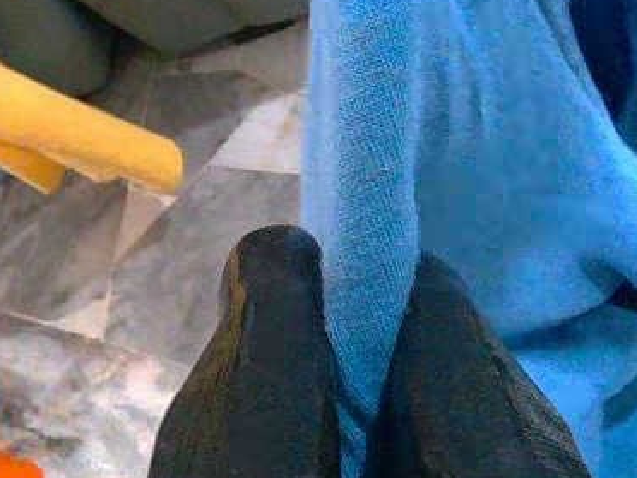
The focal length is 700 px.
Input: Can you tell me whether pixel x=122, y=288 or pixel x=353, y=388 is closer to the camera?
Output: pixel x=353, y=388
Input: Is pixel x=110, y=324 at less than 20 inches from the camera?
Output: no
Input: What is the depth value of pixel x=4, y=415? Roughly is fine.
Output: about 40 inches
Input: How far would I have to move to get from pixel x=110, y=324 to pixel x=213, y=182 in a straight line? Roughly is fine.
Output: about 10 inches
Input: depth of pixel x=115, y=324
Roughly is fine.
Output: about 39 inches
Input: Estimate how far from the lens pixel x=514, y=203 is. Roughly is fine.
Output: about 5 inches
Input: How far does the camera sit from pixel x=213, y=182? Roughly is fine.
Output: about 40 inches
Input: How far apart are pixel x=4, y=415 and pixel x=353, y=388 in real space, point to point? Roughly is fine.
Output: about 43 inches
